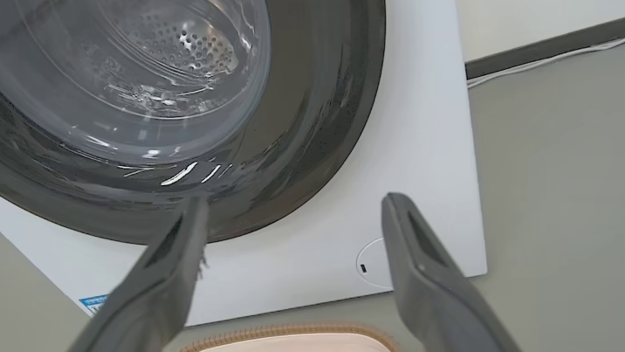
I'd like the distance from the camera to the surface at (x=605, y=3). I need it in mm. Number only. 974
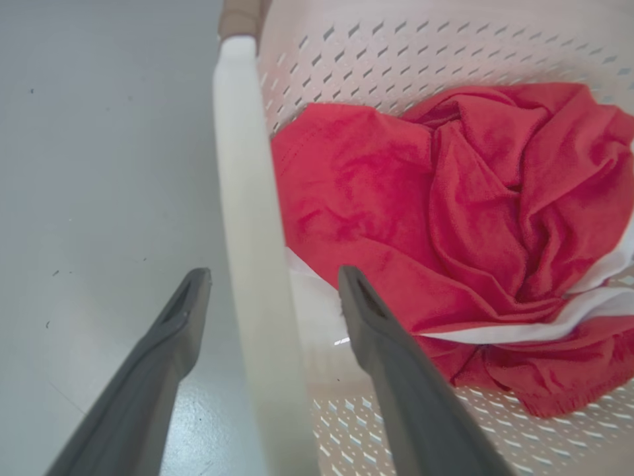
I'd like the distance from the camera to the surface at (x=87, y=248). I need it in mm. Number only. 216
